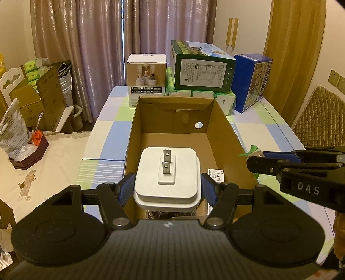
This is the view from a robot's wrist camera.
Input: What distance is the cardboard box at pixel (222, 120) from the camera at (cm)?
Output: 38.4 centimeters
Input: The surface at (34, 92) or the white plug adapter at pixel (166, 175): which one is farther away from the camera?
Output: The surface at (34, 92)
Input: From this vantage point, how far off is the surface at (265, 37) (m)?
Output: 0.592 meters
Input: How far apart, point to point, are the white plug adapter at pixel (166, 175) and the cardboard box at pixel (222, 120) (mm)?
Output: 294 millimeters
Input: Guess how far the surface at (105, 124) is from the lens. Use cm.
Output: 52.4 centimeters
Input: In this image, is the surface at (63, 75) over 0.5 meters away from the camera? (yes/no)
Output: Yes
